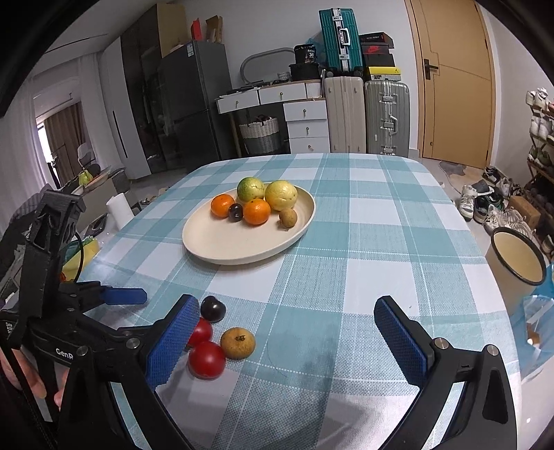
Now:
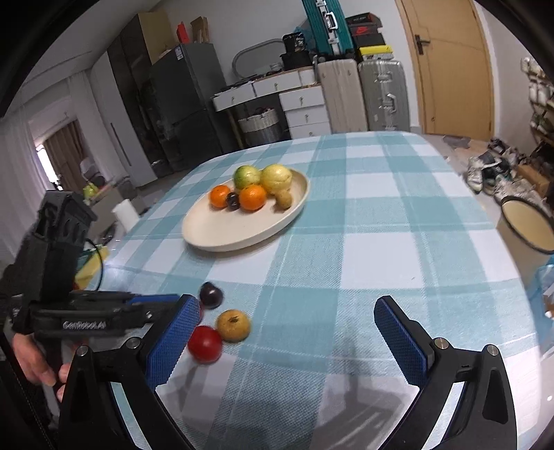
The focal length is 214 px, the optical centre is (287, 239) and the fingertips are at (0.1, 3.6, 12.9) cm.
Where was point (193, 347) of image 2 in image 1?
[195, 361]
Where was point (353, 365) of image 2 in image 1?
[353, 385]
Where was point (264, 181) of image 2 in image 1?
[270, 196]
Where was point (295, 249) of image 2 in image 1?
[299, 270]
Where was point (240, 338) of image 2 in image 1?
[245, 355]
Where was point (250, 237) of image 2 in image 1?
[255, 254]
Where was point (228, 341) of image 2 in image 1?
[232, 358]
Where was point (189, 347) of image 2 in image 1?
[190, 360]
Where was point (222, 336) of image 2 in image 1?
[226, 353]
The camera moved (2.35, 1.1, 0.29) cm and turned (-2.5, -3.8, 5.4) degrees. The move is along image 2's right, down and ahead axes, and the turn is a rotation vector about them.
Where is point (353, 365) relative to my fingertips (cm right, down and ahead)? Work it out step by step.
In image 1: (353, 385)
Lens distortion: too large to triangulate
Depth ~ 13.1 cm
Right of the camera ~ 4.8 cm
Down from the camera ~ 9.2 cm
Offset = (right, down, depth) - fingertips = (4.8, 9.2, 13.1) - (0.1, 3.6, 12.9) = (4.7, 5.6, 0.2) cm
Is that point where the fingertips would close? no
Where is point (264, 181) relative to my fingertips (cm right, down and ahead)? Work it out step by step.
In image 1: (270, 196)
Lens distortion: small
Without the rotation = (270, 196) rotated by (2.5, 3.8, -5.4) degrees = (280, 188)
Disparity in x = 280 - 264 = 16 px
Pixels from centre = 280 - 287 = -7 px
Depth = (focal length * move right - pixels from centre * move ahead) / disparity = (214 * 2.35 - (-7) * 0.29) / 16 = (502.9 - (-2.03)) / 16 = 504.93 / 16 = 31.6 cm
Right of the camera ~ -3.5 cm
Down from the camera ~ -8.9 cm
Offset = (right, down, depth) - fingertips = (-3.5, -8.9, 31.6) - (0.1, 3.6, 12.9) = (-3.6, -12.5, 18.7) cm
Is that point where the fingertips would close? no
